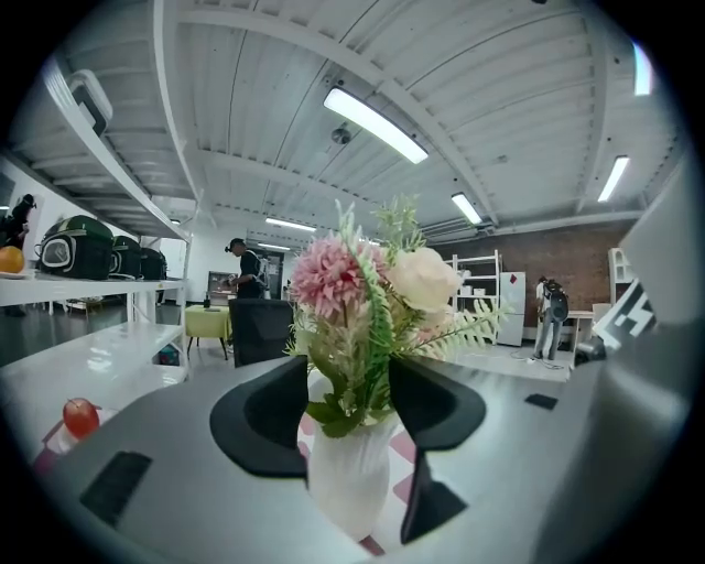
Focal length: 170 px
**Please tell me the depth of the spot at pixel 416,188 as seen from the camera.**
That's 270.9 centimeters.

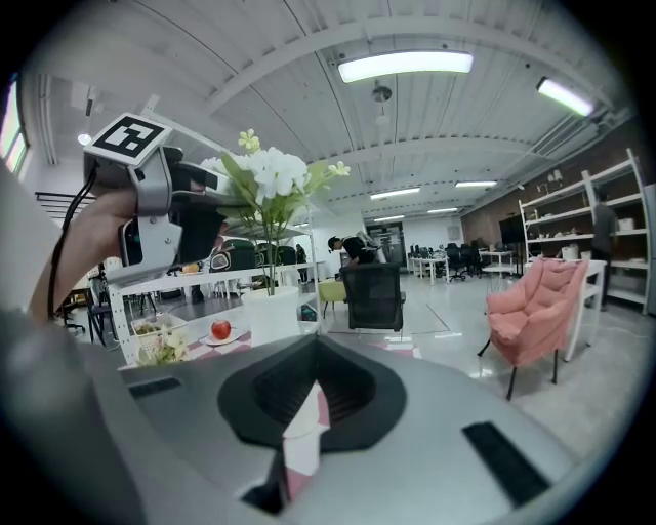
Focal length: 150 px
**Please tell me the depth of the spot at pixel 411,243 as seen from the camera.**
That's 501.9 centimeters.

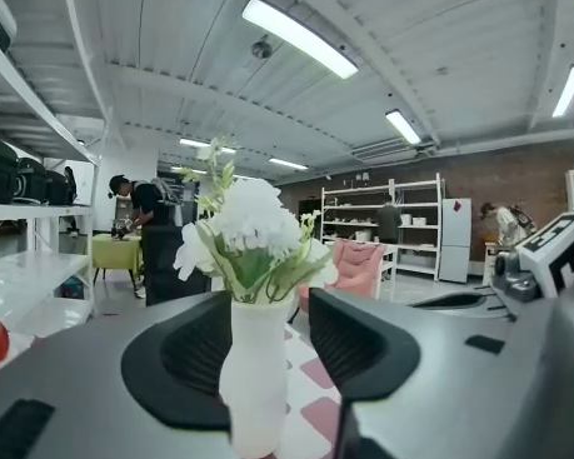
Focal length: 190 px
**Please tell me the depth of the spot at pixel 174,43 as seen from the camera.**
That's 122.1 centimeters.

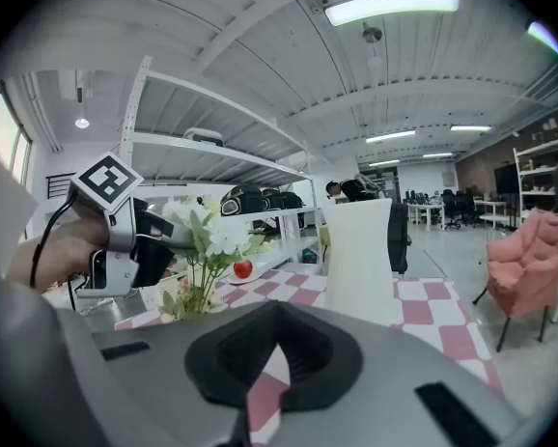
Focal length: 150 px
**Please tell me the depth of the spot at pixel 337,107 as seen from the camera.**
That's 213.6 centimeters.

